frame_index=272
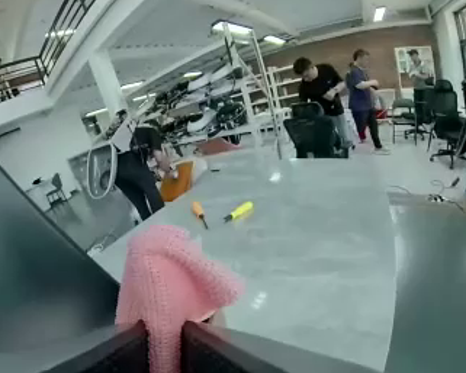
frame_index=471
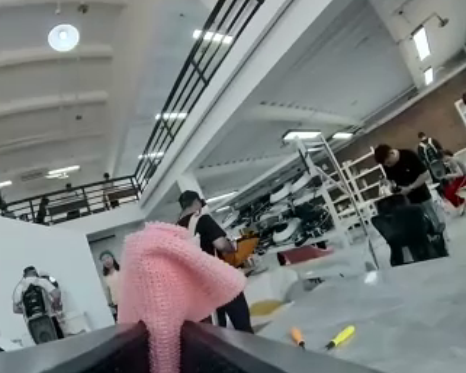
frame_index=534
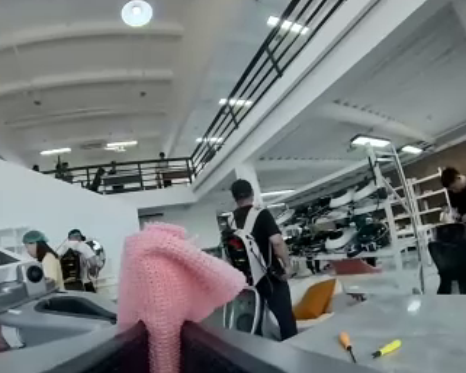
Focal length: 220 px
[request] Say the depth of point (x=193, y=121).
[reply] Maybe 7.87 meters.
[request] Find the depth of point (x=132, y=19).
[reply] About 3.03 meters.
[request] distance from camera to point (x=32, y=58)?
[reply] It's roughly 3.62 meters from the lens.
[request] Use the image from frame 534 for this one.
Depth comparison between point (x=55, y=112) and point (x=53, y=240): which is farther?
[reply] point (x=55, y=112)
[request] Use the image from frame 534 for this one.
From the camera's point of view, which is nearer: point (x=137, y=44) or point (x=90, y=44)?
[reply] That would be point (x=90, y=44).
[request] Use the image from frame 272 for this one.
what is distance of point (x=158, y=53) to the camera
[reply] Looks like 4.18 meters.
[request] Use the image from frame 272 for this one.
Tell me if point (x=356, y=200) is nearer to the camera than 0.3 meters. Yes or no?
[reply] No.
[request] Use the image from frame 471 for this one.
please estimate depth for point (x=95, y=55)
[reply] Depth: 4.39 meters.
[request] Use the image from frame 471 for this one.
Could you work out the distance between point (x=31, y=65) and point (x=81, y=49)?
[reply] Estimated: 1.29 meters.
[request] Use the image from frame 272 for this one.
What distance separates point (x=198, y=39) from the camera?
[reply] Looks like 4.56 meters.
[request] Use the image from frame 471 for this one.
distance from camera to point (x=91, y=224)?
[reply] Its depth is about 4.35 meters.
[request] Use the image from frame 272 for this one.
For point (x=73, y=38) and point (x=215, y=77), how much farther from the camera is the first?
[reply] Looks like 0.35 meters.
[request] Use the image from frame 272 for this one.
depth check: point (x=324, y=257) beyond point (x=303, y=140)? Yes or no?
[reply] No.
